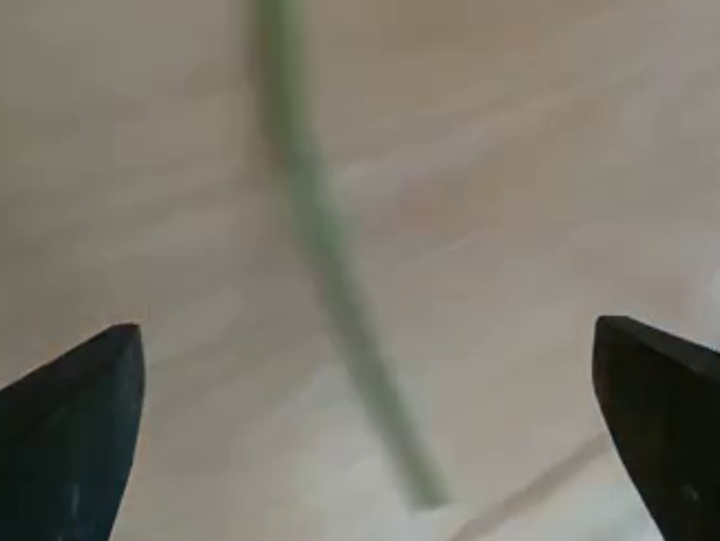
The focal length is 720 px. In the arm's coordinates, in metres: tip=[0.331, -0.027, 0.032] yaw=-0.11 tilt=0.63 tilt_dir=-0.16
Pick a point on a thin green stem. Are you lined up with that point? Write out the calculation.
Thin green stem: at (314, 210)
Going straight down, the gripper lands at: (240, 262)
Error right in the image: about 0.017 m
Error up in the image: about 0.007 m
Image right, in the arm's axes = (cos(yaw), sin(yaw)) = (cos(-0.11), sin(-0.11)) = (0.994, -0.110)
Image up, in the arm's axes = (-sin(yaw), cos(yaw)) = (0.110, 0.994)
Move = error right * image right + error up * image up = 0.017 * (0.994, -0.110) + 0.007 * (0.110, 0.994) = (0.018, 0.005) m
Target = tip + move = (0.331, -0.027) + (0.018, 0.005) = (0.349, -0.022) m
Distance to move = sqrt(0.018^2 + 0.005^2) = 0.019 m
Lined up (within 0.02 m)? 0.019 < 0.02, so yes
